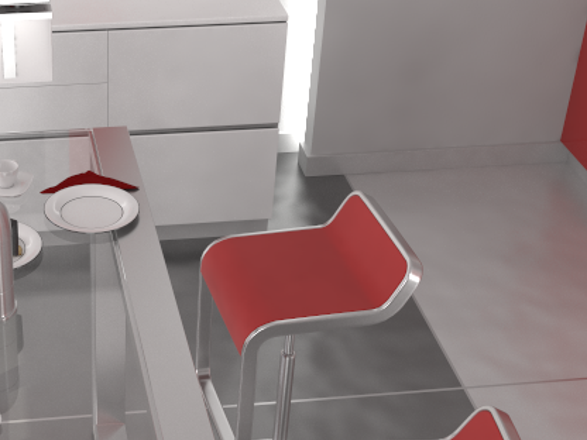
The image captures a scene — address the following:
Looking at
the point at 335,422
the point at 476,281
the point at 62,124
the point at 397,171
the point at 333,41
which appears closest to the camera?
the point at 335,422

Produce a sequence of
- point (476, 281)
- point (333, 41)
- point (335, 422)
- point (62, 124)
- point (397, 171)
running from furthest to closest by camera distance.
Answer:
1. point (397, 171)
2. point (333, 41)
3. point (476, 281)
4. point (62, 124)
5. point (335, 422)

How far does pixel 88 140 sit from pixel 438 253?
190 cm

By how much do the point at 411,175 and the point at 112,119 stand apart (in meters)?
1.43

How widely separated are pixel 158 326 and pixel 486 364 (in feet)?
6.19

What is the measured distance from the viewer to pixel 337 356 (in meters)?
4.07

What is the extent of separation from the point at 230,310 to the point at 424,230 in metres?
1.86

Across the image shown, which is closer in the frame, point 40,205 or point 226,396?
point 40,205

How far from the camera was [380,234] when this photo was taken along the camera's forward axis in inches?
123

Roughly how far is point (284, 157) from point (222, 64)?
3.40ft

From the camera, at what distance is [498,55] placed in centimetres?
502

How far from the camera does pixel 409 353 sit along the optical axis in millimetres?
4117

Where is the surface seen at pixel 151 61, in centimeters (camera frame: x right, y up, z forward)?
(-47, 53, 415)

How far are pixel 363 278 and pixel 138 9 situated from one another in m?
1.51

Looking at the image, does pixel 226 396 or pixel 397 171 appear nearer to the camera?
pixel 226 396

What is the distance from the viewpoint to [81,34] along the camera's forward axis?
13.2 ft

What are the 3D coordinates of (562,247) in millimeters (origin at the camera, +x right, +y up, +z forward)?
(973, -104, 4755)

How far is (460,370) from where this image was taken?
4063 mm

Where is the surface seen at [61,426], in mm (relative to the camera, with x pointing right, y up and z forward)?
(-407, -365, 2166)

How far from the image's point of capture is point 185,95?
167 inches

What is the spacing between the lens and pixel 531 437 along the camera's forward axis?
3.81m

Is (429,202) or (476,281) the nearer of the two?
(476,281)

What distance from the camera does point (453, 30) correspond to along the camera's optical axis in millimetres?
4912
